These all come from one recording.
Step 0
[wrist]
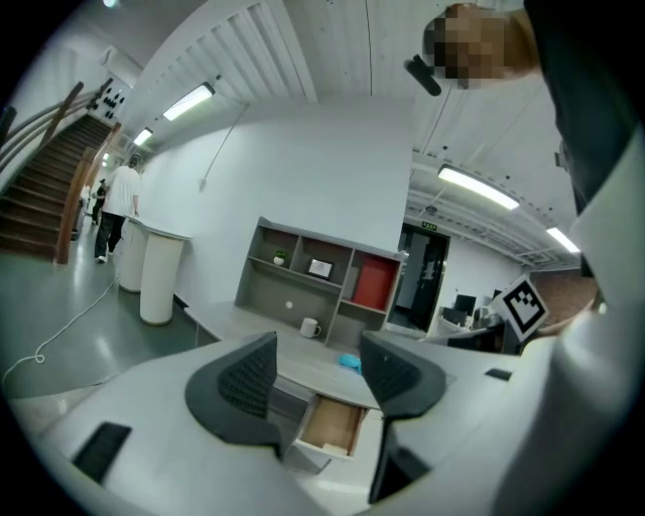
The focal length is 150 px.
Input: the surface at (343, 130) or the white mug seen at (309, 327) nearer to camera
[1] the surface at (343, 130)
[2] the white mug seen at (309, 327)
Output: [2]
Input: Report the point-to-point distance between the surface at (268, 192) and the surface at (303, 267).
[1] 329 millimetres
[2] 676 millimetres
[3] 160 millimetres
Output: [2]
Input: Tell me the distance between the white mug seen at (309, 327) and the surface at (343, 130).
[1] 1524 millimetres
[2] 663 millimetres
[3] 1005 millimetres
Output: [1]
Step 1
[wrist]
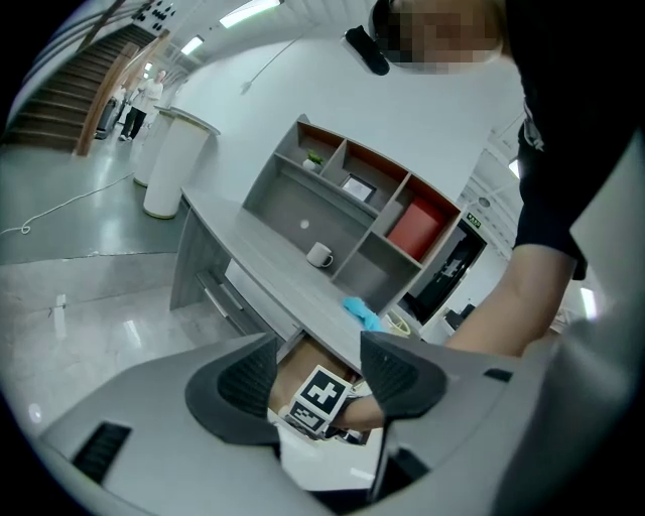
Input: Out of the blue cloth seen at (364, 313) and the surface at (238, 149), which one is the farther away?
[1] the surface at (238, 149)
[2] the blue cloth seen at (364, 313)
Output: [1]
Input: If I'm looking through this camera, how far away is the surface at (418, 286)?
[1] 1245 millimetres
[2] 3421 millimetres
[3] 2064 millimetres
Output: [2]
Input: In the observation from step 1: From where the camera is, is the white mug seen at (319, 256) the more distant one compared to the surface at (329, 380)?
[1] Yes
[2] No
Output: [1]
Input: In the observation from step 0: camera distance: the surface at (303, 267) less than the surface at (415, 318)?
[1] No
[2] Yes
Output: [2]
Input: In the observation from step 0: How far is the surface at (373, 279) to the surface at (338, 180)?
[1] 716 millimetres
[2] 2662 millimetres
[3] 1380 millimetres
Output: [1]
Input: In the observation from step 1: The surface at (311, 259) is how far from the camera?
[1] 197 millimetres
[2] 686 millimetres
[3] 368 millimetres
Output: [2]
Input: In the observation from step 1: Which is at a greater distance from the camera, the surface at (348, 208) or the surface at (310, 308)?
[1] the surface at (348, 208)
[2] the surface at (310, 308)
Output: [1]
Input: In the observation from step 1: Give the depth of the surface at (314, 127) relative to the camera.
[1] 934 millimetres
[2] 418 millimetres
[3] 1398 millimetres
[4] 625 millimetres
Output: [4]
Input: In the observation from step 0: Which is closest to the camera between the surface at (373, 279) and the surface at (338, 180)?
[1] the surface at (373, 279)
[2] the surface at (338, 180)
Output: [1]
